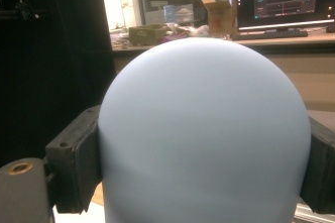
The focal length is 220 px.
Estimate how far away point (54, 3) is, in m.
1.12
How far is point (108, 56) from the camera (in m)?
1.21
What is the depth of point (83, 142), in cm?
7.1
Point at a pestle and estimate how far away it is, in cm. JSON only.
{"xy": [204, 132], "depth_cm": 6.7}
